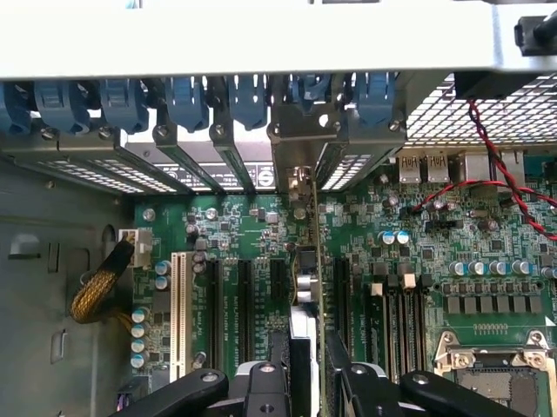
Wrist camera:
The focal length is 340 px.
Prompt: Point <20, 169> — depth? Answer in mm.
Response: 138mm, roughly.

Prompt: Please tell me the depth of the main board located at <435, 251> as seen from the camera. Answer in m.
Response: Around 0.223m.

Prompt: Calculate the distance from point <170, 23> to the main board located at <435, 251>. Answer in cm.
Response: They're about 20.5cm apart.

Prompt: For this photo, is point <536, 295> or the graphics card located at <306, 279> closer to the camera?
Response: Should be the graphics card located at <306, 279>.

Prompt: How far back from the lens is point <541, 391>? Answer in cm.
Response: Looks like 21.3cm.

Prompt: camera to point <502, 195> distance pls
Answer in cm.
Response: 22.4cm or so.

